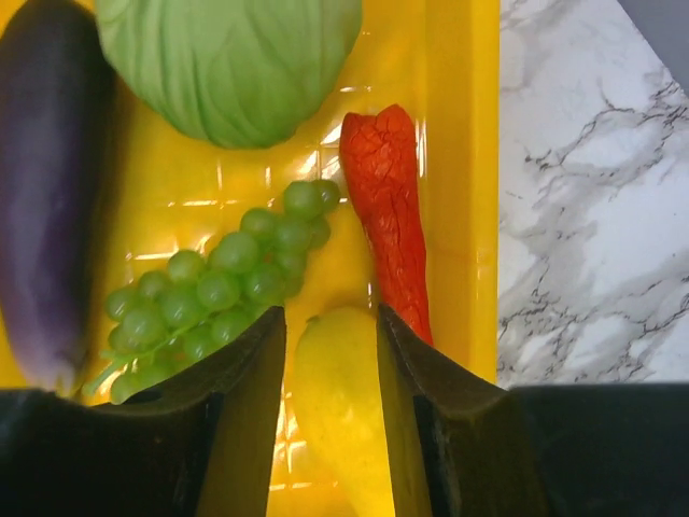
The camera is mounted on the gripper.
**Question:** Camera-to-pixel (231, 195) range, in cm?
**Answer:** Roughly 22.1 centimetres

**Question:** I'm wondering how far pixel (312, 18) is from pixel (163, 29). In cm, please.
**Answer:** Roughly 5.0 centimetres

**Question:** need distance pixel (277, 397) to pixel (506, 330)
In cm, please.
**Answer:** Roughly 16.3 centimetres

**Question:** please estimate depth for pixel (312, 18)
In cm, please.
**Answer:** Roughly 14.3 centimetres

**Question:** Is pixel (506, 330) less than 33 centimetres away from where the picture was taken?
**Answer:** Yep

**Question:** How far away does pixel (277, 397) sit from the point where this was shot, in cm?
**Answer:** Roughly 12.5 centimetres

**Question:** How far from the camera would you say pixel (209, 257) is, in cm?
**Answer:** Roughly 19.0 centimetres

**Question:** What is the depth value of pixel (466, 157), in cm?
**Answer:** Roughly 17.3 centimetres

